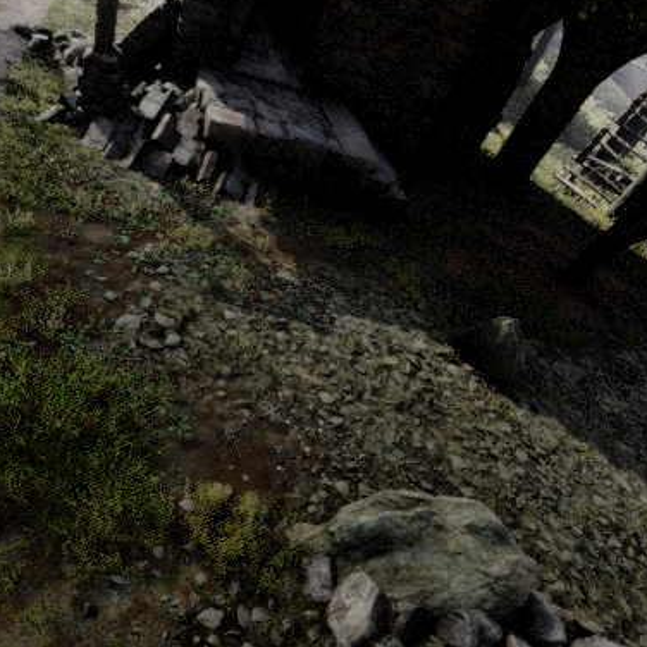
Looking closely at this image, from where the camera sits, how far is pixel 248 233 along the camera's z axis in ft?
29.5

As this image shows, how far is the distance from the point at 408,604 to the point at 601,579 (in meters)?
3.23

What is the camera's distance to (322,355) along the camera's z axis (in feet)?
24.7

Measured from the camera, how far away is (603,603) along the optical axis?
6.12 m

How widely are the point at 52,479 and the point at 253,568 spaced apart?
1947 mm

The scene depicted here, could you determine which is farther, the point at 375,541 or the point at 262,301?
the point at 262,301

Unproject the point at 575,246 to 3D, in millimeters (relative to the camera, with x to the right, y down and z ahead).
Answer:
(6887, -2008, 15809)

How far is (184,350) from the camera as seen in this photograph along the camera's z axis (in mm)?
6550

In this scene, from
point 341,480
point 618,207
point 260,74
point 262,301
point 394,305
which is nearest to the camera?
point 341,480

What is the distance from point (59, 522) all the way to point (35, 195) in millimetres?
5352

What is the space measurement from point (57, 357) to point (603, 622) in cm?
657

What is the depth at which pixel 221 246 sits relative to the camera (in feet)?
28.3

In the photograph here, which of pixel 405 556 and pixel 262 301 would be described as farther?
pixel 262 301

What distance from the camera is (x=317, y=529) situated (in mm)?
5051

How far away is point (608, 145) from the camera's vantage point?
2307 centimetres

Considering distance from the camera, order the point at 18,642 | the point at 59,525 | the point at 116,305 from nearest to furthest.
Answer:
the point at 18,642 < the point at 59,525 < the point at 116,305

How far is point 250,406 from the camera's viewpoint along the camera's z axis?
245 inches

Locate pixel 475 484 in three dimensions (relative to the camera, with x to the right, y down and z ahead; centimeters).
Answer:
(186, 201, 671)

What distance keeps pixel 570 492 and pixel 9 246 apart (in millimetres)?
7934

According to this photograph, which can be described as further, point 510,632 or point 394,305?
point 394,305

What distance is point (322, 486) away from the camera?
225 inches

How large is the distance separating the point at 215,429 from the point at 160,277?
265cm

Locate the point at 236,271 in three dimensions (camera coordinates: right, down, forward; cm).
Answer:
(-132, -74, 828)
